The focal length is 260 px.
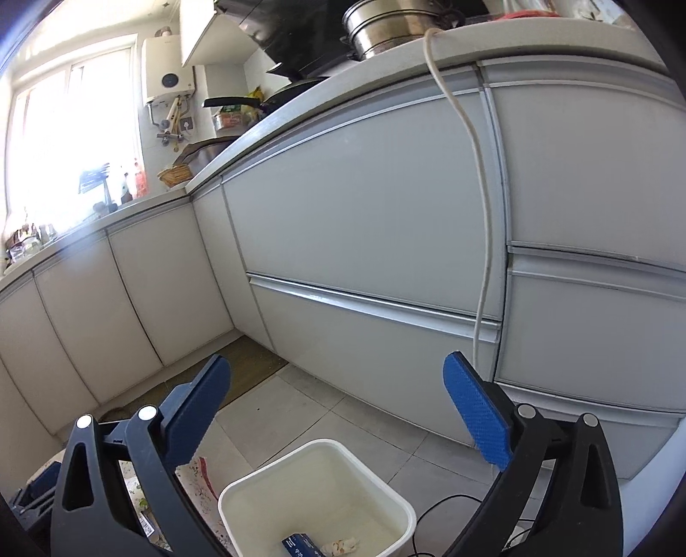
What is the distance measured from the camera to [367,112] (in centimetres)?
31.2

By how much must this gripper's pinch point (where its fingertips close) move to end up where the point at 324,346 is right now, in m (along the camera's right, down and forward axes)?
(-0.035, 0.122, 0.526)

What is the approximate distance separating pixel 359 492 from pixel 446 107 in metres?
0.612

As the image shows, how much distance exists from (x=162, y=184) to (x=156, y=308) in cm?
84.1

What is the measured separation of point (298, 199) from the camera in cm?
49.3

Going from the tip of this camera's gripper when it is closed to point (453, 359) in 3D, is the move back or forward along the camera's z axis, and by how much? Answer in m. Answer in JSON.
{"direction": "back", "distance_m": 0.030}

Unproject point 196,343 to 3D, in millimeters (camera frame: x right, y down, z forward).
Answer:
(-647, 275, 1064)

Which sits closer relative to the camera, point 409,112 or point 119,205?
point 409,112

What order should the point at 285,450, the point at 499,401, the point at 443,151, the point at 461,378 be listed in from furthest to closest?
the point at 285,450 > the point at 443,151 > the point at 461,378 > the point at 499,401

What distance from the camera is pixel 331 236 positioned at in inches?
18.55

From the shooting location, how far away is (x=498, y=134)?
0.212 meters

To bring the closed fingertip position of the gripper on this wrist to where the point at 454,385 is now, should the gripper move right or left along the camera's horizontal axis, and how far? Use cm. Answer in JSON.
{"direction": "right", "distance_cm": 4.7}

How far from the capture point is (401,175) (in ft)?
1.070

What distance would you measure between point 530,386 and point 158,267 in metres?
1.212

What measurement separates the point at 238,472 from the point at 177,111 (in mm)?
1838

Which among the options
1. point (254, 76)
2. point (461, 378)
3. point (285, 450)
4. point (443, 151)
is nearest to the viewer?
point (461, 378)

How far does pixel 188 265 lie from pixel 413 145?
1024 millimetres

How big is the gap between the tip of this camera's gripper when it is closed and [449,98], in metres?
0.237

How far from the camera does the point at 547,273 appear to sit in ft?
0.781

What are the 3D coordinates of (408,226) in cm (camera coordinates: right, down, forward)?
(9.8, -8.0, 35.3)

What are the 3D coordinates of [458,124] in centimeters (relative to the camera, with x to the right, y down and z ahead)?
(13.9, -18.2, 24.0)

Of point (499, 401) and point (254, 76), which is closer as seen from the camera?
point (499, 401)

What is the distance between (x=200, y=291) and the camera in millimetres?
1056

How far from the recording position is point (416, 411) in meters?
0.509

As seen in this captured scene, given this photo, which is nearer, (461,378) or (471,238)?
(461,378)

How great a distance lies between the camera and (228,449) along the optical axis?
637 mm

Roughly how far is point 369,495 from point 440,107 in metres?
0.591
